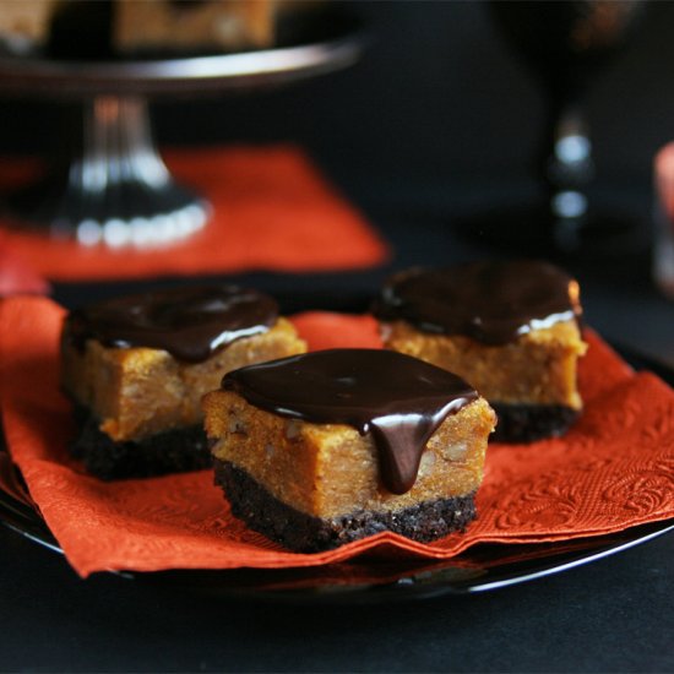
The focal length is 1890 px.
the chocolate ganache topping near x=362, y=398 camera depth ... 383 millimeters
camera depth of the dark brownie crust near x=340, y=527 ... 382 millimeters
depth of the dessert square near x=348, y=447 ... 378 millimeters
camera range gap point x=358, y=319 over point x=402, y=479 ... 123 millimeters
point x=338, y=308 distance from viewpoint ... 515 millimeters
